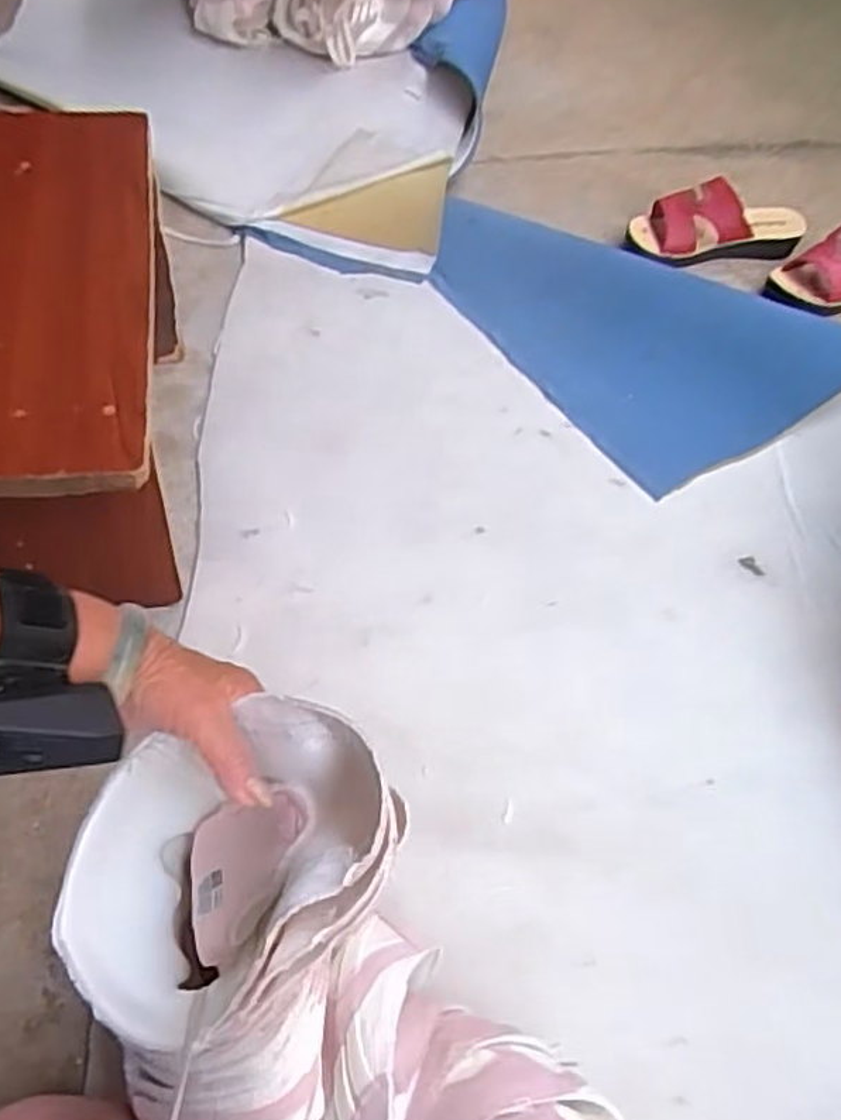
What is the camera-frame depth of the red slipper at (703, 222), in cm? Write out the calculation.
Opposite edges: (624, 235), (806, 222)
Actual size parallel to the image plane ≈ 23.0 cm
Apparent size = √((806 - 624)² + (235 - 222)²) = 182 px
Focal length ≈ 870 px
Distance from the camera = focal length × actual size / apparent size = 870 × 23.0 / 182 = 109.9 cm
